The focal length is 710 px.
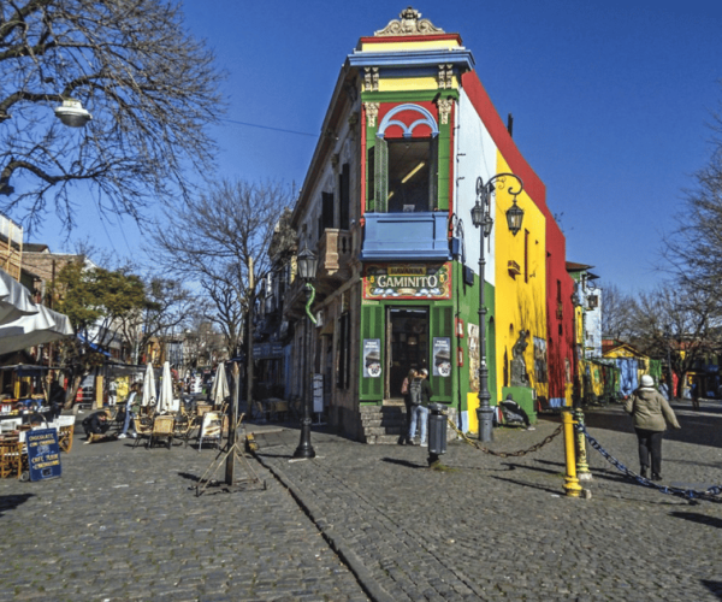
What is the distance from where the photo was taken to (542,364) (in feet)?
93.4

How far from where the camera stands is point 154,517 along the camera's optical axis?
809 cm

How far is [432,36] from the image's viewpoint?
17.0 m

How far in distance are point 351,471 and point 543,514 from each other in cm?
409

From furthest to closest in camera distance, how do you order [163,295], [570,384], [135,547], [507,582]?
[163,295] > [570,384] > [135,547] > [507,582]

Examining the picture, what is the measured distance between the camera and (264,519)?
7.95 metres

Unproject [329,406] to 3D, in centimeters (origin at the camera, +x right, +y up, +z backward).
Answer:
(-95, -315, -2114)

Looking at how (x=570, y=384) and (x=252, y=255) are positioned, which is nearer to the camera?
(x=252, y=255)

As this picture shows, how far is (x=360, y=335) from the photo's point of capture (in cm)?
1664

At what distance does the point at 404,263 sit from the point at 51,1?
9.63 m

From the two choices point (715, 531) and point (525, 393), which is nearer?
point (715, 531)

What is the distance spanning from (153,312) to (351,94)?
115 feet

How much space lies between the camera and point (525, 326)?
84.7ft

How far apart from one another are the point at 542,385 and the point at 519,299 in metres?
4.75

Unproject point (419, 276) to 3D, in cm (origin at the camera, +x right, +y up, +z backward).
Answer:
(138, 58, -1666)

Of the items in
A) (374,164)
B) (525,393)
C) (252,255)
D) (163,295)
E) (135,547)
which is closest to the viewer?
(135,547)

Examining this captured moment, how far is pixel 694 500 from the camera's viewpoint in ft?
29.6

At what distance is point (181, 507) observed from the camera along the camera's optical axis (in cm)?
869

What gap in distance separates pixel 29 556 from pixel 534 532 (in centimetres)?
479

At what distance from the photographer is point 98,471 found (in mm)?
12188

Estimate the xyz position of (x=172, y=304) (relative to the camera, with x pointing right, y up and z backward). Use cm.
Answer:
(-1257, -20, -4719)

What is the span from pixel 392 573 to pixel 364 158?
499 inches

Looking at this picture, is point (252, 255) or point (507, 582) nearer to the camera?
point (507, 582)
